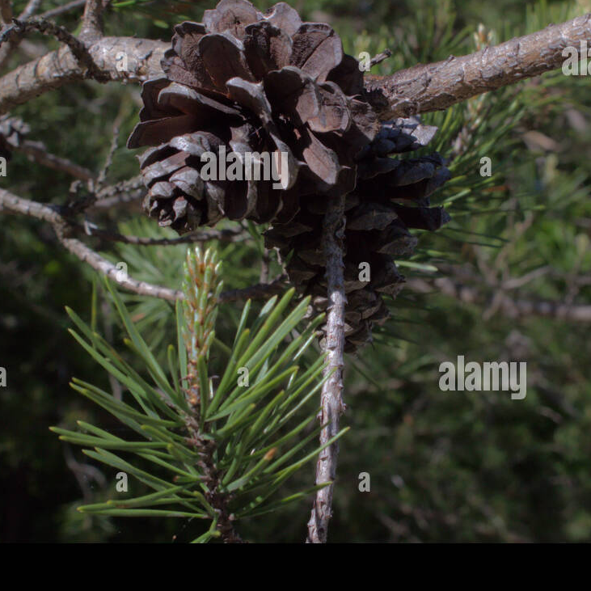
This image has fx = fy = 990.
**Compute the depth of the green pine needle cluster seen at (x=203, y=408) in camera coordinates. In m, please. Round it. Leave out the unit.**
0.19

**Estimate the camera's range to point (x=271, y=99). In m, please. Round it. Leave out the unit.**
0.22

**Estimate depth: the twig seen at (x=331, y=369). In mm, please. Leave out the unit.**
186

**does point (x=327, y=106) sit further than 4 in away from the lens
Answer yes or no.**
yes

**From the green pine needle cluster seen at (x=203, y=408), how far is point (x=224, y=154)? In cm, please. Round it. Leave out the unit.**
5

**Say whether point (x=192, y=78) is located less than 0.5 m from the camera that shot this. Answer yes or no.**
yes

